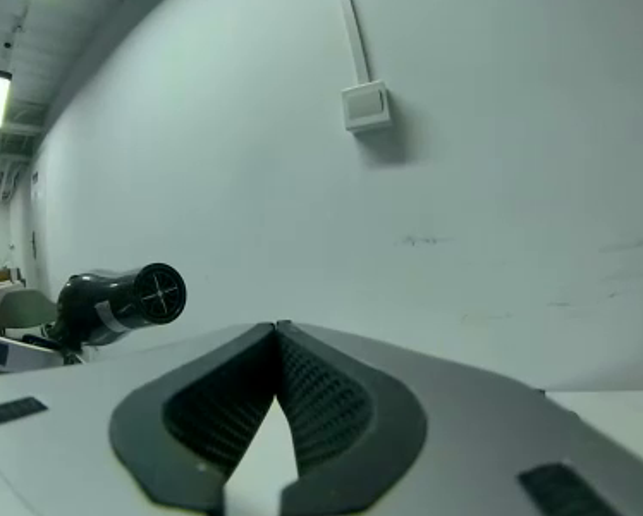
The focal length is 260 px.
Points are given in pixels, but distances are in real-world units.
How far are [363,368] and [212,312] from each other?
0.750 meters

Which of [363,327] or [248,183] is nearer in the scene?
[363,327]

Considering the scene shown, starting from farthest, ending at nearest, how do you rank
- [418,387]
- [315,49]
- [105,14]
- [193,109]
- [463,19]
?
[105,14] → [193,109] → [315,49] → [463,19] → [418,387]

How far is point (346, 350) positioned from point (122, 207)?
120.0cm

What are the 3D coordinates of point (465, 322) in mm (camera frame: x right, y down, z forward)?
(268, 127, 482)

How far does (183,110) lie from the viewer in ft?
2.216

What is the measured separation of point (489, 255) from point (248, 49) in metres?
0.754

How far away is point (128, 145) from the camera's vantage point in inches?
33.16

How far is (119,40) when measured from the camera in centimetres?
81.3

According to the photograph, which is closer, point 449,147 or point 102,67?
point 449,147

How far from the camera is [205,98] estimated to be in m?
0.629

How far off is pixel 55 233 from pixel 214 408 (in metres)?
2.545

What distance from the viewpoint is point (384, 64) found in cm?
43.8

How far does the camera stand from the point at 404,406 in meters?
0.067

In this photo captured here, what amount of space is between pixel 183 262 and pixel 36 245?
9.796ft

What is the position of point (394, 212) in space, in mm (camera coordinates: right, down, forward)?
(141, -83, 496)

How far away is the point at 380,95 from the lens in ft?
1.370

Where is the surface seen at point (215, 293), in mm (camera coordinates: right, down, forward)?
(-301, 111, 725)

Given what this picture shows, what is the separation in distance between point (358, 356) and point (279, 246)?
0.533m

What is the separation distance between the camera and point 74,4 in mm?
635

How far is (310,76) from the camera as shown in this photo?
499 millimetres

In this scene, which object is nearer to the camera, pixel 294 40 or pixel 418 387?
pixel 418 387

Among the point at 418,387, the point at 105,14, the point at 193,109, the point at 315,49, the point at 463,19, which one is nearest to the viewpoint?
the point at 418,387
